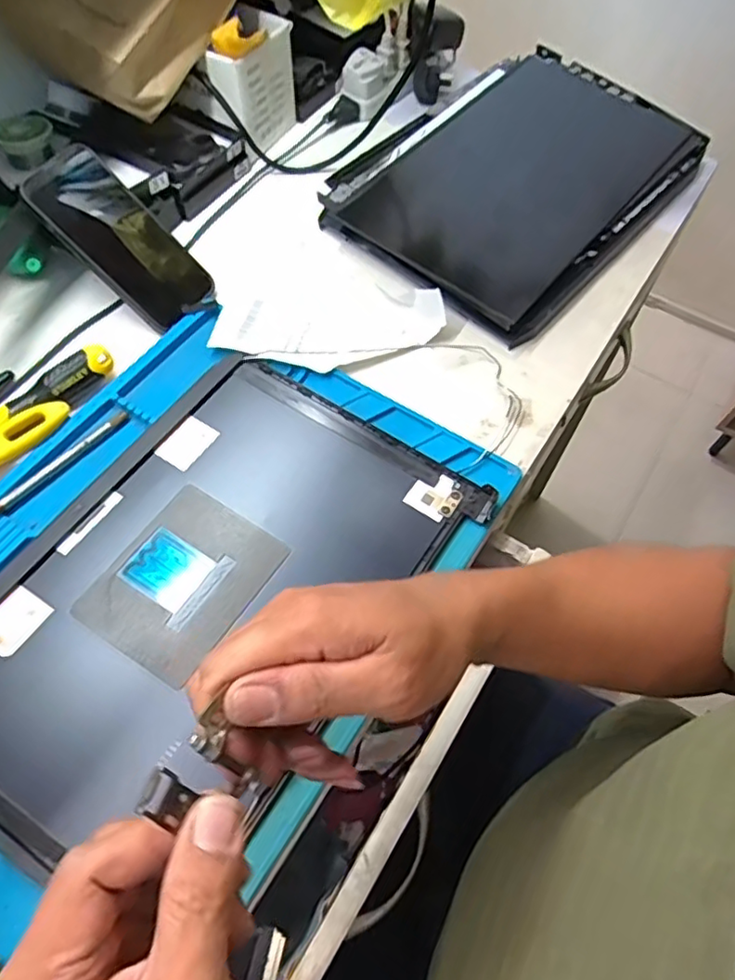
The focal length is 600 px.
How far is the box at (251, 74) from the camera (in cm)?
62.2
